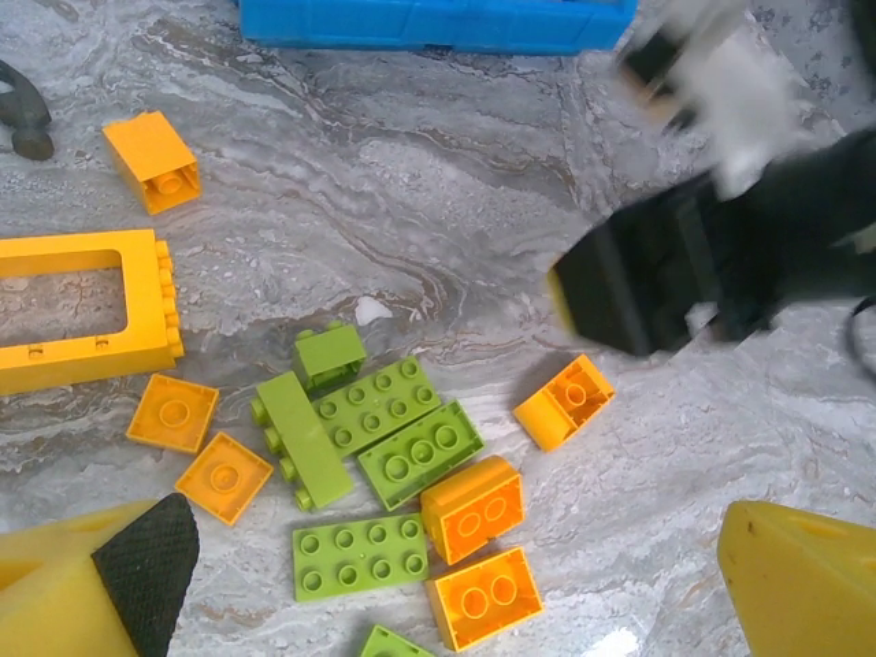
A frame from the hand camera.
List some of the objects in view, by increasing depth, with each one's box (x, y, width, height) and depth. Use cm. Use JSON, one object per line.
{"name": "orange toy brick", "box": [0, 229, 185, 167], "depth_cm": 24.4}
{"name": "green toy brick", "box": [252, 372, 101, 139], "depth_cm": 24.8}
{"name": "orange toy brick", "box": [175, 433, 99, 93], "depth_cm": 25.1}
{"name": "green toy brick", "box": [293, 513, 135, 88], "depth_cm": 25.3}
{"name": "orange toy brick", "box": [126, 374, 93, 80], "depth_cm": 25.3}
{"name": "orange toy brick", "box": [427, 548, 116, 104], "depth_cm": 25.4}
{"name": "orange toy brick", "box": [422, 456, 104, 109], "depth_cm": 26.3}
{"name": "green toy brick", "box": [296, 322, 71, 71], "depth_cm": 26.9}
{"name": "green toy brick", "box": [359, 401, 126, 110], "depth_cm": 28.0}
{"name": "green toy brick", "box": [313, 357, 128, 100], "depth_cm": 28.0}
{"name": "orange toy brick", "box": [103, 112, 98, 103], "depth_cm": 28.2}
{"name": "orange toy brick", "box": [513, 355, 102, 97], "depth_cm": 31.9}
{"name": "blue plastic box", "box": [238, 0, 400, 56], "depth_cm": 41.2}

